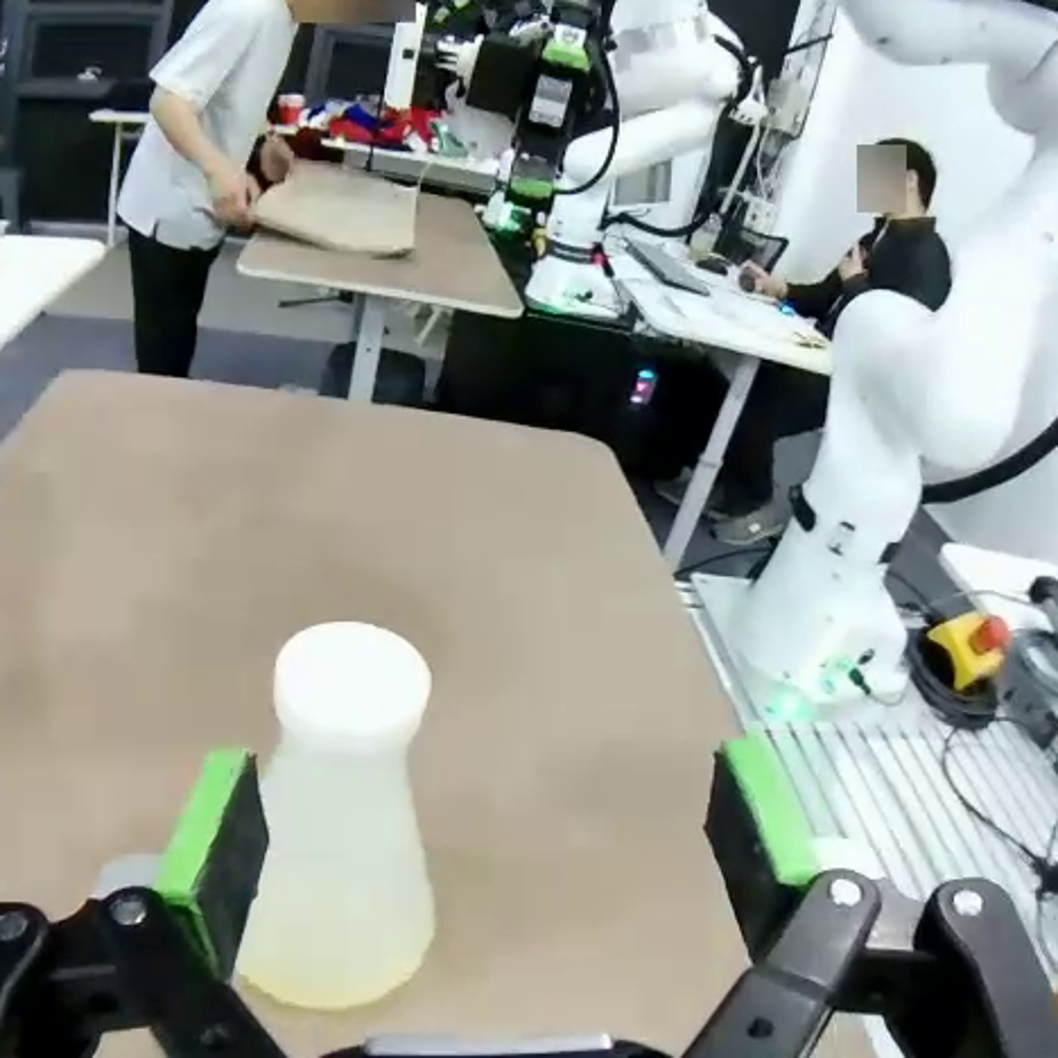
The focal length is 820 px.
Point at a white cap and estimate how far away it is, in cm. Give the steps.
Location: (349, 681)
Edges: (274, 687), (430, 687)
Apparent span = 430 − 274 = 156 px
Real span ≈ 5.1 cm
Depth = focal length × real span ÷ apparent span = 820 × 5.1 ÷ 156 = 26.8 cm
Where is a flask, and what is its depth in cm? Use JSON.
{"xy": [340, 928], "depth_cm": 29.5}
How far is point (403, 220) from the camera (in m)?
2.004
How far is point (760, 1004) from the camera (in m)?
0.080
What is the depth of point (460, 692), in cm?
51.4
